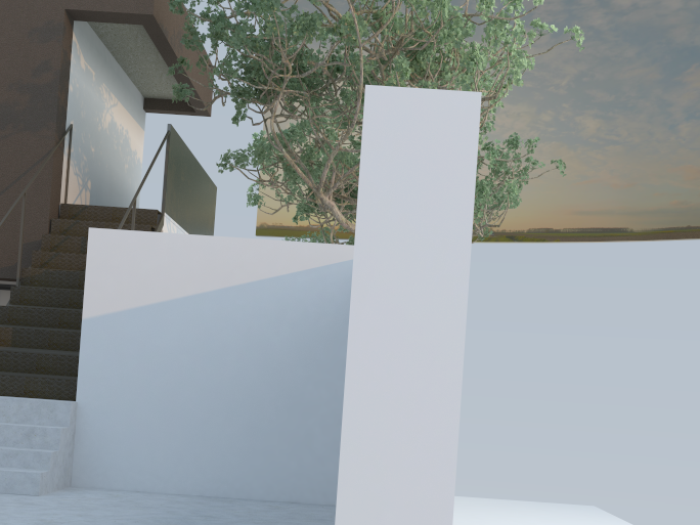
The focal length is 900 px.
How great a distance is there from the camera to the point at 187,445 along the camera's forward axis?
25.1ft

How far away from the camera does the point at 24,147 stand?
10.3m

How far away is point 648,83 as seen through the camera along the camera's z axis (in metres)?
20.3

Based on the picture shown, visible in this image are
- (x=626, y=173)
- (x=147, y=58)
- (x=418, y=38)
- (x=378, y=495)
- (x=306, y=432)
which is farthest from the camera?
(x=626, y=173)

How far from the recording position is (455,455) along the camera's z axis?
3.66 meters

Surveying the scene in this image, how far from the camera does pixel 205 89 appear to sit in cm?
1356

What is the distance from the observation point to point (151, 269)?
789 cm

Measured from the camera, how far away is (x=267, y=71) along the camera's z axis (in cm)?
988

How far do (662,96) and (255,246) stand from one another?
48.5 feet

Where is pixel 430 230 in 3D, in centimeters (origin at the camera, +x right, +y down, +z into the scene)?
(33, -13, 380)

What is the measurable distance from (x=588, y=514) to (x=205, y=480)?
9121mm

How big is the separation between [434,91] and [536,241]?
57.1 ft

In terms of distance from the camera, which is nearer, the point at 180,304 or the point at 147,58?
the point at 180,304

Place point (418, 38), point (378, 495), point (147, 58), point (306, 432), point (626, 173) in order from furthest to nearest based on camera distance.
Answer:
point (626, 173), point (147, 58), point (418, 38), point (306, 432), point (378, 495)

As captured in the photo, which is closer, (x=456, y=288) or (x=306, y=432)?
(x=456, y=288)

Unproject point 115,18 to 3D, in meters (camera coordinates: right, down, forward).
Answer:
(-2.65, -2.72, 10.68)

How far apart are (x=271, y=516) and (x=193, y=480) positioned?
1246mm

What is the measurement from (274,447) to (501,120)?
50.5 feet

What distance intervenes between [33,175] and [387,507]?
780cm

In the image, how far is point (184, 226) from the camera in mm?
11756

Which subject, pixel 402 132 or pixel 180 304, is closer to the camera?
pixel 402 132

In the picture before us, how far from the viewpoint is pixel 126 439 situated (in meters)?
7.68

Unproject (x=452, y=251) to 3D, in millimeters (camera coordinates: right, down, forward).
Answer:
(428, -44, 3788)
